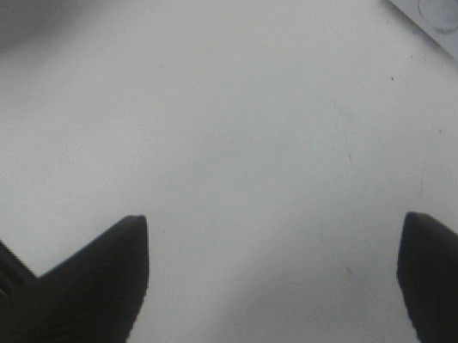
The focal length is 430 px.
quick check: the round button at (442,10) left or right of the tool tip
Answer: right
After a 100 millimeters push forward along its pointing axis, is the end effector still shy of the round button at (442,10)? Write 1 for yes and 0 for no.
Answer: 1
